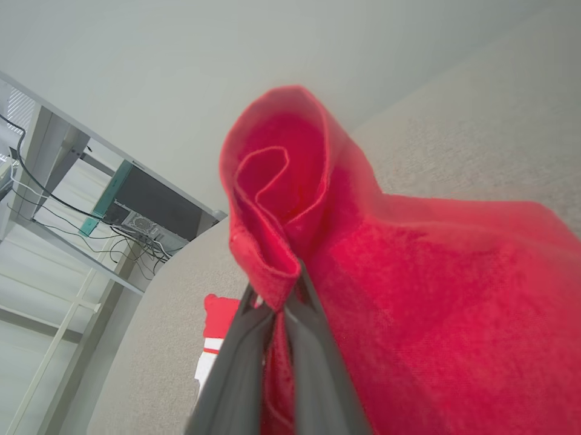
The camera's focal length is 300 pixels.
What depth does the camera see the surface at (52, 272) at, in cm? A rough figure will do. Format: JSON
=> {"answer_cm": 197}
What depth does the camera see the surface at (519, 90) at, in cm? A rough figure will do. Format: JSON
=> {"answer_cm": 22}
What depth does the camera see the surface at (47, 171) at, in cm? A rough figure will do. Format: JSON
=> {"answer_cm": 97}
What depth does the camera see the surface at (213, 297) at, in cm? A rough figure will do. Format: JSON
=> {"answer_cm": 36}
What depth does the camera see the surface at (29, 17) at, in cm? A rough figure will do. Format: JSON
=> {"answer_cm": 52}
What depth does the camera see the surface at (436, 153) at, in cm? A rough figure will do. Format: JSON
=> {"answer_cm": 24}
